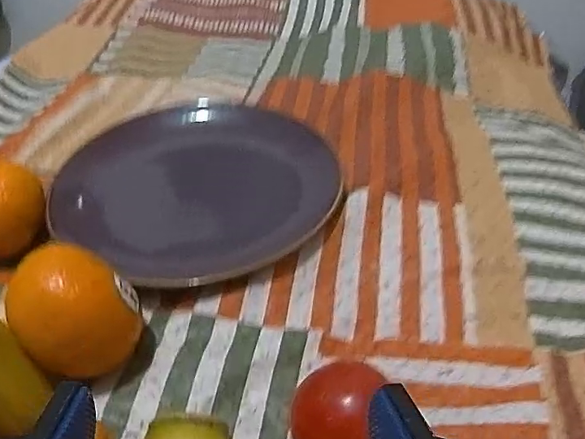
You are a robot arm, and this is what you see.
### Horizontally in the camera view, the space between the big orange at (73, 315) and the red tomato at (331, 404) lies on which side of the red tomato at (331, 404), left or right?
Options: left | right
left

### To drag the big orange at (73, 315) away from the centre of the photo, which way should it be pulled, right or left?
Options: left | right
left

### If the image is split into two equal columns numbered 0 and 1 from the left, which holds the purple plate at (186, 195), column 0 or column 1?
Options: column 0 | column 1
column 0

### Is the strip of image to the left of the purple plate at (186, 195) wider than the strip to its right?
Options: yes | no
no

